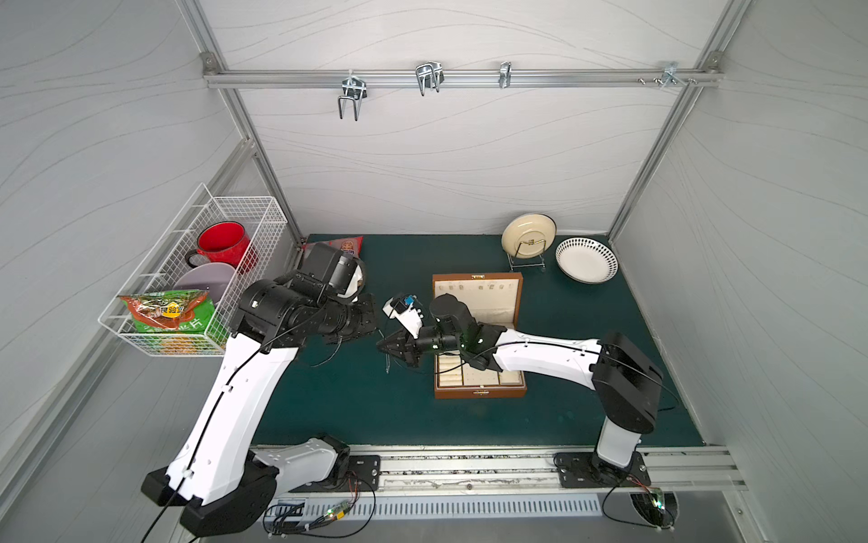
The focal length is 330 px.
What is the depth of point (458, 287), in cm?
87.1
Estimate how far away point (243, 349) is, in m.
0.380
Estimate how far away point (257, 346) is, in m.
0.372
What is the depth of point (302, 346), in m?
0.412
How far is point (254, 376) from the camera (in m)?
0.368
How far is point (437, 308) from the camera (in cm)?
62.6
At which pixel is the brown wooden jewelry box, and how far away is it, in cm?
(501, 296), 88.9 cm
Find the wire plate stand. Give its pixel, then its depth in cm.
(529, 254), 108.4 cm
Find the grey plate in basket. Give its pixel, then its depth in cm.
(211, 281), 63.2 cm
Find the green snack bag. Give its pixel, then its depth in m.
(181, 310), 0.553 m
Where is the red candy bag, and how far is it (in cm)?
(352, 245), 114.2 cm
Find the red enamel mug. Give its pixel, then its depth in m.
(228, 241), 0.664 m
